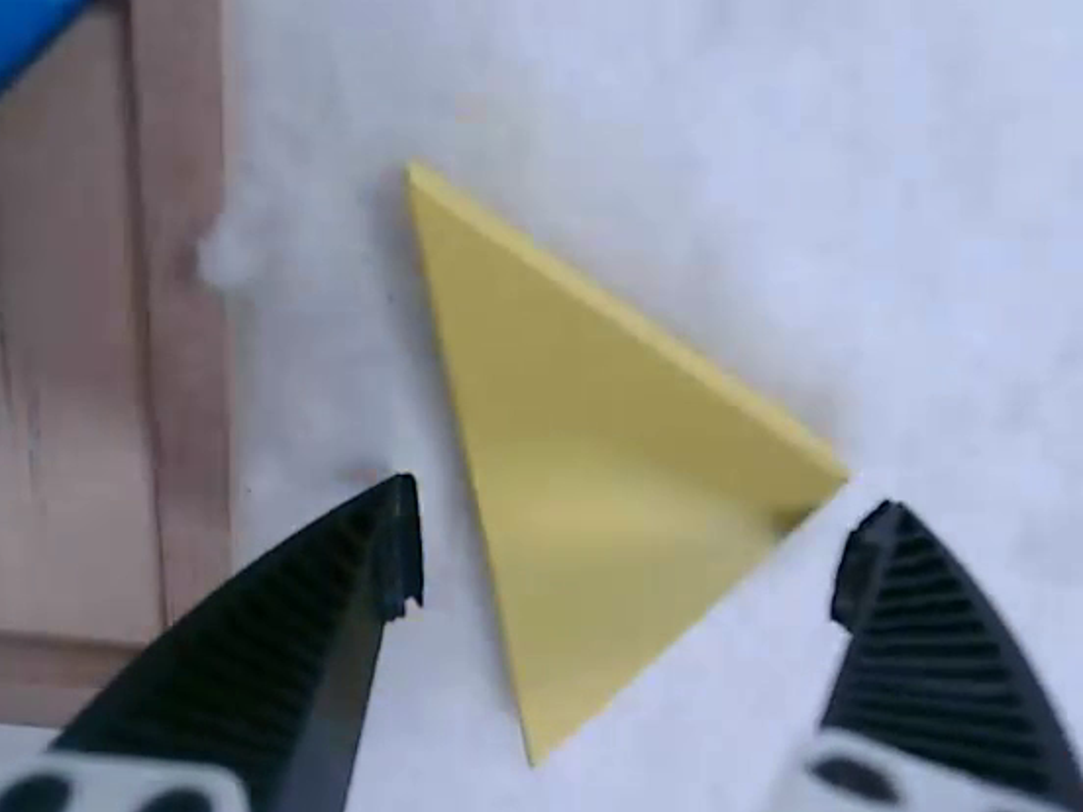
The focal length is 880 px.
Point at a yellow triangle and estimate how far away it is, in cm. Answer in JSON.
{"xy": [601, 465], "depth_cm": 11.5}
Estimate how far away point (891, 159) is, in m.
0.102
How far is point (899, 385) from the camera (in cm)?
11.5
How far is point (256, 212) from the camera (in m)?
0.107
